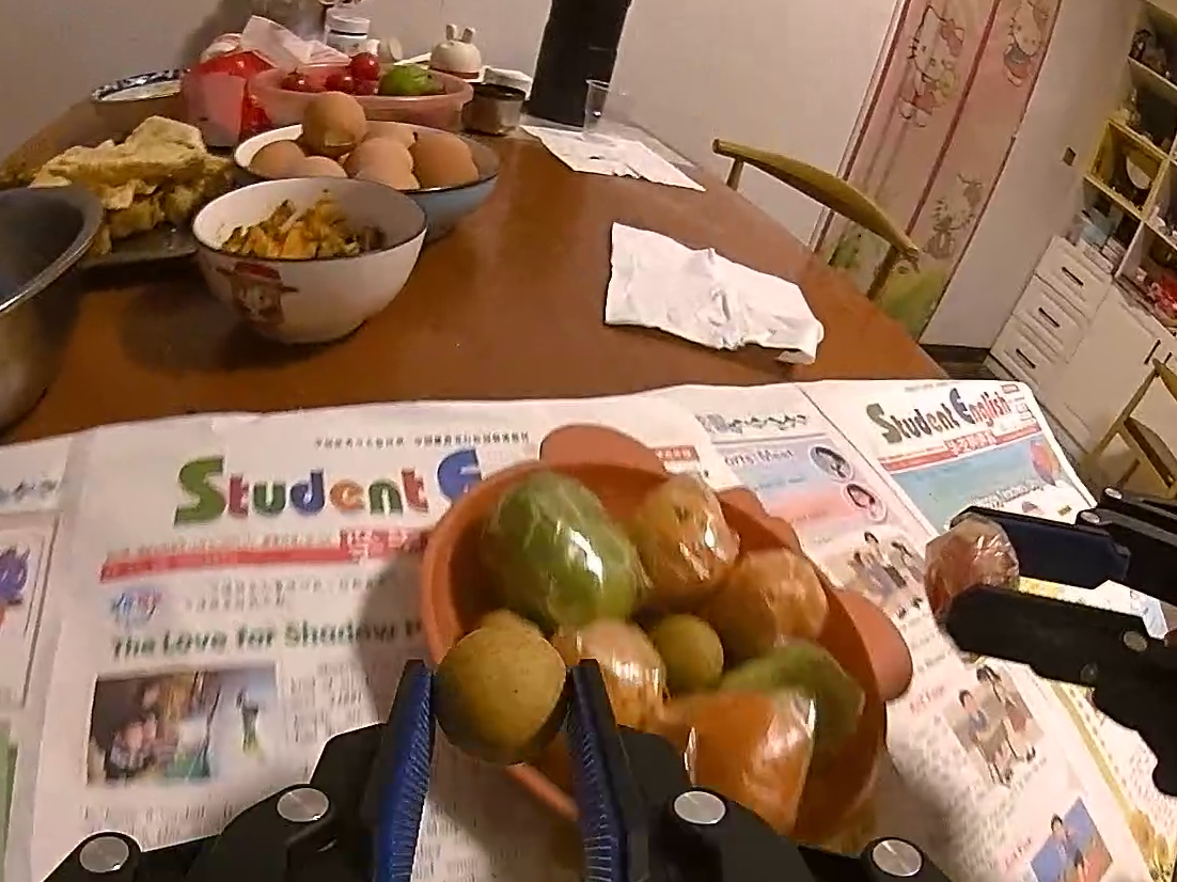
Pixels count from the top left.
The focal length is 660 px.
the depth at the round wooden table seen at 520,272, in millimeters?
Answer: 393 mm.
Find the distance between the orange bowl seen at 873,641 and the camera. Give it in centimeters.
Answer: 19.7 cm.
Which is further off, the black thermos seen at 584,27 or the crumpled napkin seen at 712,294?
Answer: The black thermos.
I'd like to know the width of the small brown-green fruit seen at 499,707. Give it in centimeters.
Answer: 2.5 cm.
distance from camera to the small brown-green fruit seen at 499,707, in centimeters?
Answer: 11.1 cm.
